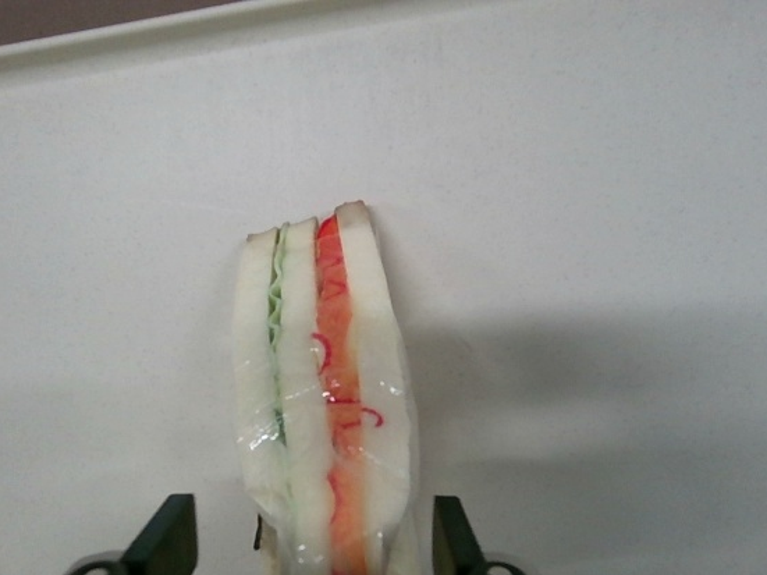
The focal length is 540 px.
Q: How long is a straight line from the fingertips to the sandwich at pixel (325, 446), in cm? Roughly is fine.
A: ~3cm
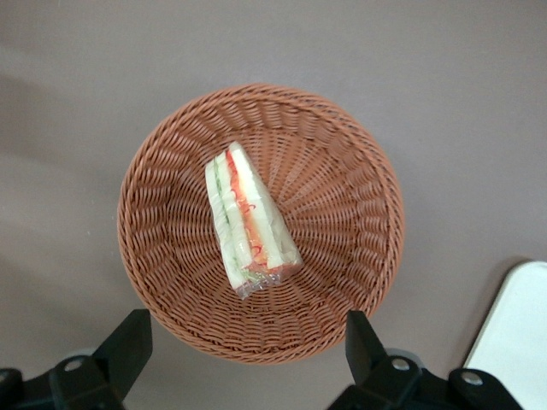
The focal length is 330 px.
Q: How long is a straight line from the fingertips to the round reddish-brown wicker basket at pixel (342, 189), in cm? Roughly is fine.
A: ~24cm
